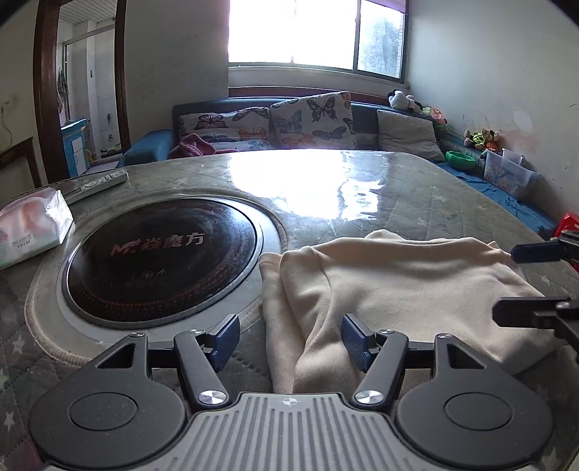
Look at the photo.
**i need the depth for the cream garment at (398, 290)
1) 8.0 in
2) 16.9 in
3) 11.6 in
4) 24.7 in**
1) 8.0 in

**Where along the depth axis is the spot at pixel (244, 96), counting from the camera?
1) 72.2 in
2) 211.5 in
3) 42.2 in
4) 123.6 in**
1) 72.2 in

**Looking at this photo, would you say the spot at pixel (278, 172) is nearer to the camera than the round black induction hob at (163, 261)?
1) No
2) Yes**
1) No

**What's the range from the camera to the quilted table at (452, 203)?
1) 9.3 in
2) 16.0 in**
2) 16.0 in

